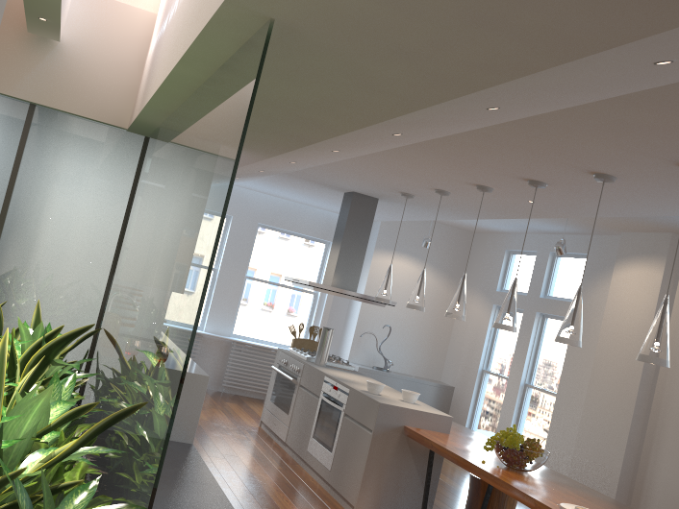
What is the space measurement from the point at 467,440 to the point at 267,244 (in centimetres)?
531

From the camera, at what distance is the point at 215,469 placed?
6.54m

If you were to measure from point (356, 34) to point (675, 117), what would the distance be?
161cm

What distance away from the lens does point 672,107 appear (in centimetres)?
331

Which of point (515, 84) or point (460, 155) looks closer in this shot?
point (515, 84)

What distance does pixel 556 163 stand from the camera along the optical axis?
4.84 m

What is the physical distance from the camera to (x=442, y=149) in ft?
17.1

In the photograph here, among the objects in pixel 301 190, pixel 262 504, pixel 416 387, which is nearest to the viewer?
pixel 262 504

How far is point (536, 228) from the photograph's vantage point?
361 inches

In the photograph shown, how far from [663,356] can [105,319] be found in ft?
11.0

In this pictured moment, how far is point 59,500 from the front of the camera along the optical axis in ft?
8.59

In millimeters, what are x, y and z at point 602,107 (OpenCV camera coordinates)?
(1097, -616, 3533)

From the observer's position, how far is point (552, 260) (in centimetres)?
933

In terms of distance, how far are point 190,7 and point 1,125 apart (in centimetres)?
270

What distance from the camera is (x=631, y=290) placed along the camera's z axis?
768 cm

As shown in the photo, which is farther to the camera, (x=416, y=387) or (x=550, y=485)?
(x=416, y=387)

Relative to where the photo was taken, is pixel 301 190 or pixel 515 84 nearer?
pixel 515 84

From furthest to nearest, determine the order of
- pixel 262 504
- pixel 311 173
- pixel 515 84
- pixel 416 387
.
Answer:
pixel 416 387, pixel 311 173, pixel 262 504, pixel 515 84

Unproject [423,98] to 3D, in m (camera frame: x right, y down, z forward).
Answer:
(0.30, -0.56, 3.06)

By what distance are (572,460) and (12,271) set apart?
204 inches

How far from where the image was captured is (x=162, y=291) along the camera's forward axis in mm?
3320

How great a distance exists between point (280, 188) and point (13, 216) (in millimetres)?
4273

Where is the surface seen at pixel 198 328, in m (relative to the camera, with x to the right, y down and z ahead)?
(-1.75, 0.92, 10.63)
